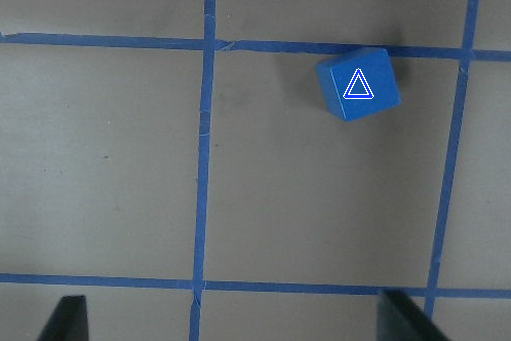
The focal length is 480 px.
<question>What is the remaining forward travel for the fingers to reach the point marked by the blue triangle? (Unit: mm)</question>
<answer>243 millimeters</answer>
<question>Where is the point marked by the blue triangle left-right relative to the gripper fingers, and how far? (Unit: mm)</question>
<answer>Right 123 millimeters</answer>
